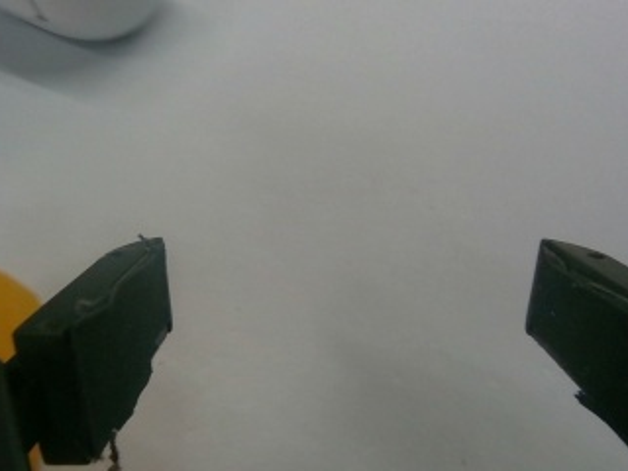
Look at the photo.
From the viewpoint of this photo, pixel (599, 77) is 223 millimetres away.
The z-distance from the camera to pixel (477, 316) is 159 millimetres.
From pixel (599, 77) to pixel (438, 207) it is 127 millimetres.
